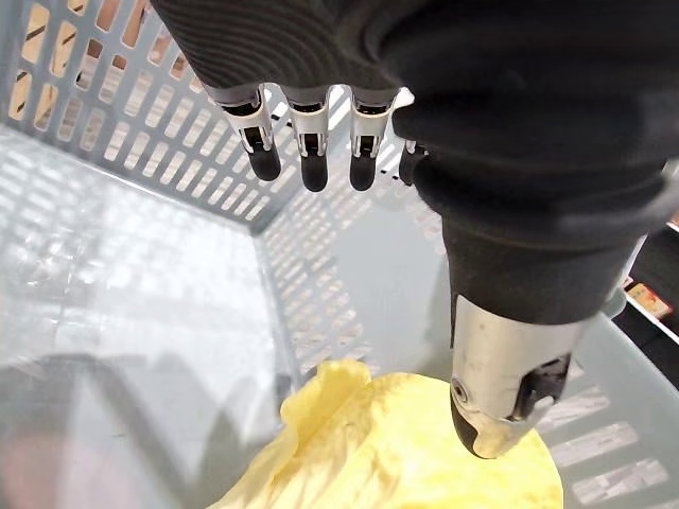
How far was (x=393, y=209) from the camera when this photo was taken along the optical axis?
0.265 meters

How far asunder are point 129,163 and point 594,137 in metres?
0.336

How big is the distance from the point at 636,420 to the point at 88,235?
345mm

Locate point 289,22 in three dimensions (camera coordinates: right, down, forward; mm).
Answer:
(-13, -52, 69)

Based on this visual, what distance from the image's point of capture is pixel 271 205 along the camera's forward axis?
13.97 inches

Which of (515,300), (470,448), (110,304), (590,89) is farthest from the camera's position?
(110,304)

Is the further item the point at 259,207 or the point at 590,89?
the point at 259,207

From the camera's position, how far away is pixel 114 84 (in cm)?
23.8

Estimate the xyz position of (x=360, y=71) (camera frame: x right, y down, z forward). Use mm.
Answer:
(3, -49, 82)

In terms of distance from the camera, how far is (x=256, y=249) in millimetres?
355

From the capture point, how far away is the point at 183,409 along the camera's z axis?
21.3 centimetres

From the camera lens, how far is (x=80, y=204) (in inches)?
9.71

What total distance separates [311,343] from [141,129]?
228 millimetres

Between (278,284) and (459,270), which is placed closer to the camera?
(459,270)

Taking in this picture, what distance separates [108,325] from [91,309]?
0.015 meters

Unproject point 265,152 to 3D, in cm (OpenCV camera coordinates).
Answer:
(-4.2, -5.7, 16.3)

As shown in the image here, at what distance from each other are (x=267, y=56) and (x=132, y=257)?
0.233 meters

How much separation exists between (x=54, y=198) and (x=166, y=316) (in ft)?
0.385

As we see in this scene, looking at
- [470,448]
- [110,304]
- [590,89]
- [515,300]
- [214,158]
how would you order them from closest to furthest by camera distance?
1. [590,89]
2. [515,300]
3. [470,448]
4. [110,304]
5. [214,158]

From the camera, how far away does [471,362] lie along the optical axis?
7.7 cm

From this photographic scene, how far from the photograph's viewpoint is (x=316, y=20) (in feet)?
0.222

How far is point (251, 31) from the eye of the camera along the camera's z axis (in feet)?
0.237

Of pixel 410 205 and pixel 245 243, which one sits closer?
pixel 410 205
